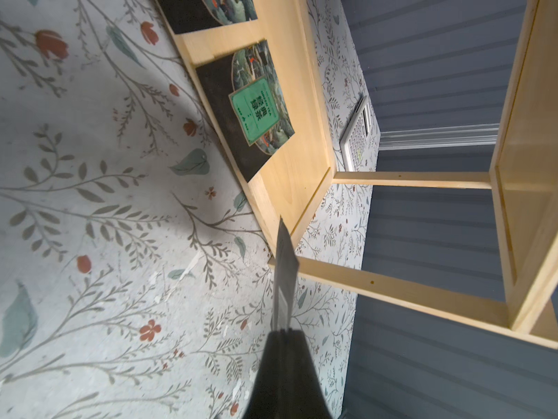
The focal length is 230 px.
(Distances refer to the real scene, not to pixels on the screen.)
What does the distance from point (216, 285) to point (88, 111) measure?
14.7 centimetres

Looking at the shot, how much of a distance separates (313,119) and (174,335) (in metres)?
0.254

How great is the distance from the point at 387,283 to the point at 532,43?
20.2 cm

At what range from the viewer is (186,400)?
0.632 feet

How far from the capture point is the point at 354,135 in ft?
1.462

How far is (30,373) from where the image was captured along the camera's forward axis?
0.380ft

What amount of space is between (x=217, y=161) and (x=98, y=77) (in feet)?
0.296

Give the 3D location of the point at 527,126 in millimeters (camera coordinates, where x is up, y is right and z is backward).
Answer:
(57, 183, -169)

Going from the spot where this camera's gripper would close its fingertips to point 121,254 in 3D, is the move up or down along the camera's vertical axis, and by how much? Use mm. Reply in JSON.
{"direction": "up", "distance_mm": 25}

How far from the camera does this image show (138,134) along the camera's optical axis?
0.148 m

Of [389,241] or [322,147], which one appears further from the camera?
[389,241]

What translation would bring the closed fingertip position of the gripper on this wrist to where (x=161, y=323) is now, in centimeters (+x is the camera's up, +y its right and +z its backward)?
(-2.6, -8.6, -7.5)

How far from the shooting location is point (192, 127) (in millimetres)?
180

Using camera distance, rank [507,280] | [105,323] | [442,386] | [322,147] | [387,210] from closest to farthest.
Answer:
[105,323]
[507,280]
[322,147]
[442,386]
[387,210]

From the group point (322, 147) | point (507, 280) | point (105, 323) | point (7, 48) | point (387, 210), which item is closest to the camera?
point (7, 48)

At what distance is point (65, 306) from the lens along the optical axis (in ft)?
0.410

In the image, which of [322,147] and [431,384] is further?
[431,384]

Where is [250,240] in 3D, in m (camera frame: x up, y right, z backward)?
(-0.030, -0.029, -0.245)

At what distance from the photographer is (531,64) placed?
169mm

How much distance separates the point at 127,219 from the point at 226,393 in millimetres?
188

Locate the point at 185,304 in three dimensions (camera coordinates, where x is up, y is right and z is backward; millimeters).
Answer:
(-70, -73, -186)

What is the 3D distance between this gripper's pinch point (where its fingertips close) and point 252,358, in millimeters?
200

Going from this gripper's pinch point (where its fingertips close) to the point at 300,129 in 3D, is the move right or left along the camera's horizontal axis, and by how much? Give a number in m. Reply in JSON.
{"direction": "right", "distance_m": 0.023}

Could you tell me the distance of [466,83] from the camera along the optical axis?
503mm

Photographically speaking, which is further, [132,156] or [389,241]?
[389,241]

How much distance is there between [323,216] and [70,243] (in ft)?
1.069

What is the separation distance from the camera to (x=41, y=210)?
11.5cm
